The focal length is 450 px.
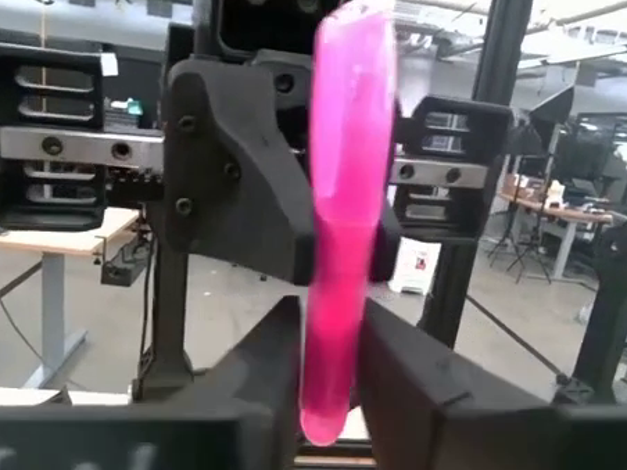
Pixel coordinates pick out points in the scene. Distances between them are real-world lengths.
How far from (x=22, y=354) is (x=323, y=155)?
8.837ft

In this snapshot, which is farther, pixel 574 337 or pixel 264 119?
pixel 574 337

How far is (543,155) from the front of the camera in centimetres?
486.3

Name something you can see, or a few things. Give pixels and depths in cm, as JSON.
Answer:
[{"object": "pink marker", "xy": [339, 196], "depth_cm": 8.1}]

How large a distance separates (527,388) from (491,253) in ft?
9.162

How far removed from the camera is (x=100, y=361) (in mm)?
2248

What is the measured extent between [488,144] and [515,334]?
3.612 metres

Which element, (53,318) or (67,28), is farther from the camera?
(67,28)

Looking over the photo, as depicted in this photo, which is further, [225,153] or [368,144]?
[225,153]

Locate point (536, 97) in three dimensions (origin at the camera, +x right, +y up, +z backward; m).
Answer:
(2.358, 1.461, -4.909)

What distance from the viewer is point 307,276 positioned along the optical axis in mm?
93

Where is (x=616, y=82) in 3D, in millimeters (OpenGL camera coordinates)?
(3050, 1540, -4697)

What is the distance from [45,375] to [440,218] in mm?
2349

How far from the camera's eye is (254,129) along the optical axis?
0.391ft

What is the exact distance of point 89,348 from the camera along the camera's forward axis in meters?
2.329

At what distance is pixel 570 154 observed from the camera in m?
4.909

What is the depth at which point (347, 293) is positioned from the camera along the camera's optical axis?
87mm

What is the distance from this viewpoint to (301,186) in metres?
0.098
